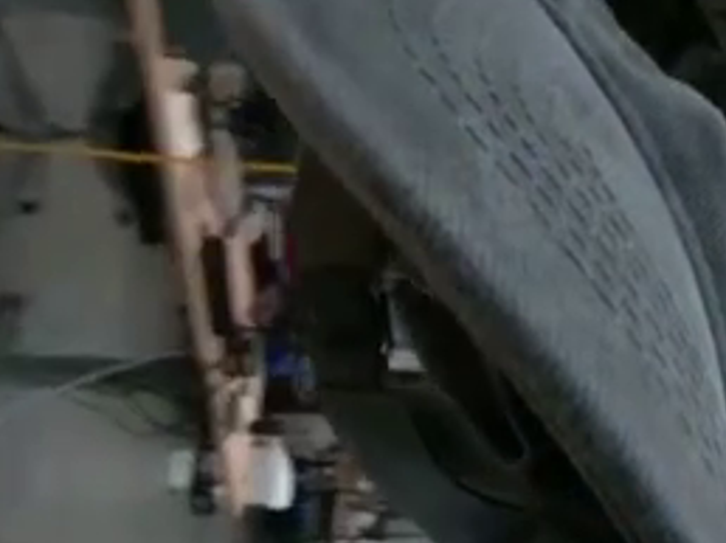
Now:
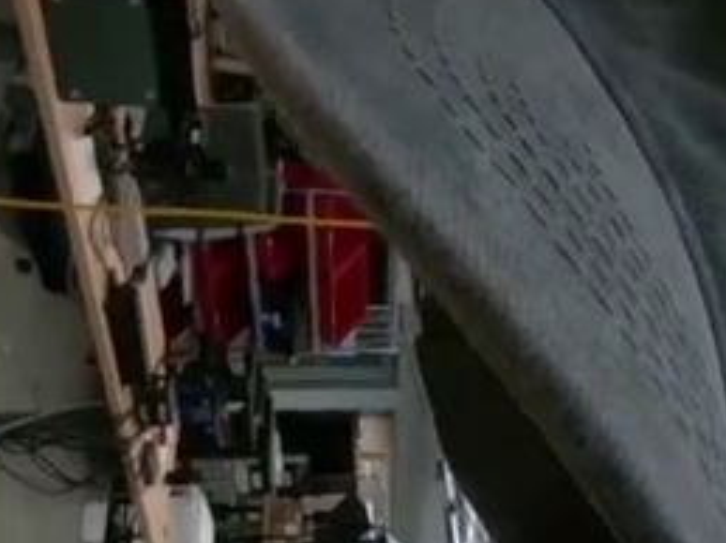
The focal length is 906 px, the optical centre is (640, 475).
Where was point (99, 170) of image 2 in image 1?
[198, 125]
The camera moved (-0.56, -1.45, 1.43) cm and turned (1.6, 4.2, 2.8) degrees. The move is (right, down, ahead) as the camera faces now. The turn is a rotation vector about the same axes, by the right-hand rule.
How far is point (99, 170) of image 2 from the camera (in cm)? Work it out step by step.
Same point in image 1: (198, 125)
Lens distortion: small
Without the rotation = (198, 125) rotated by (-1.6, -4.2, -2.8) degrees = (101, 165)
Shift in y = 165 - 170 = -5 px, too small to triangulate
Estimated depth ≈ 211.0 cm
